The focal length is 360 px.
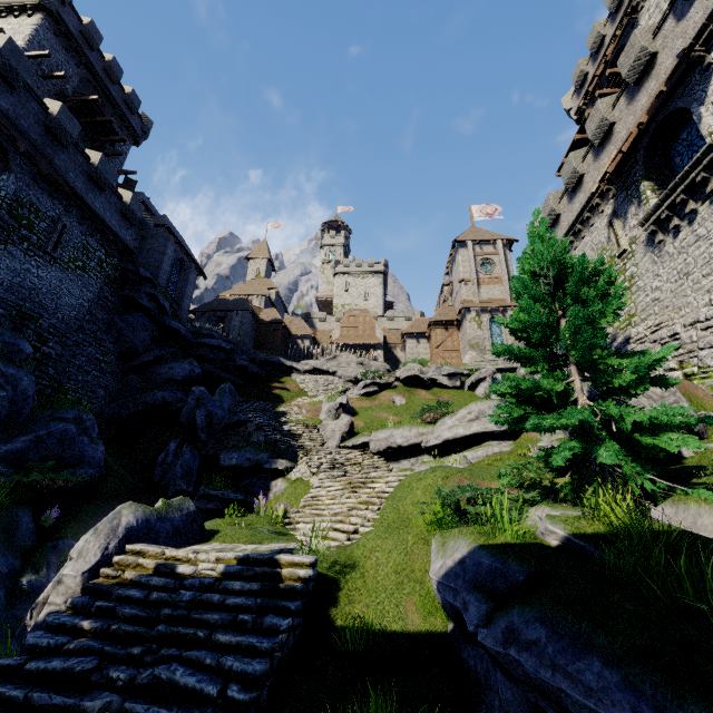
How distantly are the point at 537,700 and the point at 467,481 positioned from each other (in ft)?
20.2

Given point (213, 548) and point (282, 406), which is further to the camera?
point (282, 406)

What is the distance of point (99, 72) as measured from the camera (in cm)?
2966

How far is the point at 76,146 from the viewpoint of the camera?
68.1ft

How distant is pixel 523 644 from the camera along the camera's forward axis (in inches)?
142

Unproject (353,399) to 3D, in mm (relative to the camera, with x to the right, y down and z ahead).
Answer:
(-202, 3117, 25906)

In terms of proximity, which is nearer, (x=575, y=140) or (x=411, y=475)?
(x=411, y=475)

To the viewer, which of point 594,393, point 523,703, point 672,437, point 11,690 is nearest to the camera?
point 523,703

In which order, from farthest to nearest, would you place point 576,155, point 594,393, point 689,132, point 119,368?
point 119,368 → point 576,155 → point 689,132 → point 594,393

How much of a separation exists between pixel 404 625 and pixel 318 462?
31.9 feet

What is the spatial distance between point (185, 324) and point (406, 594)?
31582mm

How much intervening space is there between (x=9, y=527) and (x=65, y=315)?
47.3ft

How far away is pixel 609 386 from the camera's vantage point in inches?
303

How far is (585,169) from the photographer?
2072cm

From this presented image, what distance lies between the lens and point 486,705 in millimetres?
4828

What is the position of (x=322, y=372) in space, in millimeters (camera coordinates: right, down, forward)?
(-3273, 1556, 34344)

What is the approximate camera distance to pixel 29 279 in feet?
60.5

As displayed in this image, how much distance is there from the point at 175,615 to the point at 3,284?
19.8m

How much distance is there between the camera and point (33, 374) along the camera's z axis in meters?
17.8

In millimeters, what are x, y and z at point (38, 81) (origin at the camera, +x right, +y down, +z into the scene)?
(-22165, -19137, 24844)

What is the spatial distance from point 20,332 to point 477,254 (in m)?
39.8

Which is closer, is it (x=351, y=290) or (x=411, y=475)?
(x=411, y=475)

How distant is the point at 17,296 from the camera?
17.8 m
